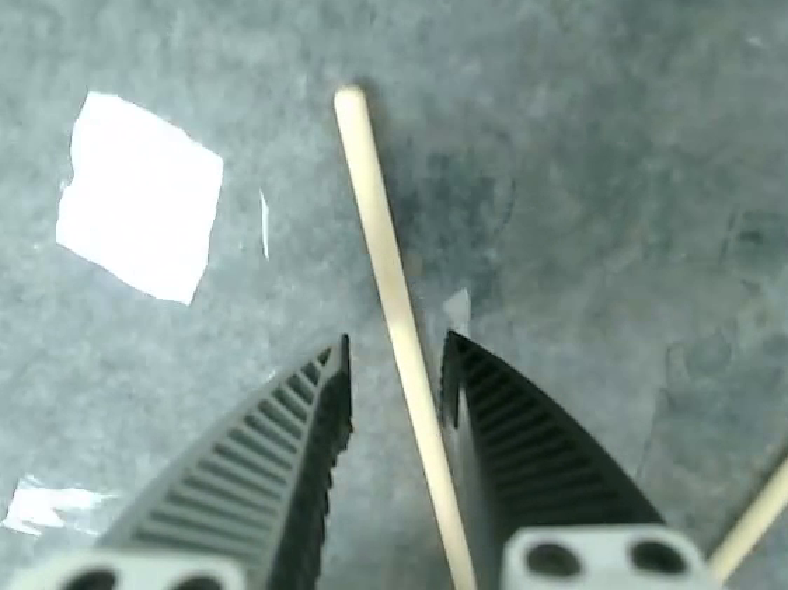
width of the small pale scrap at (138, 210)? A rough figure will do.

around 1 in

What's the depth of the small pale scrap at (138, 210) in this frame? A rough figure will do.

around 5 in

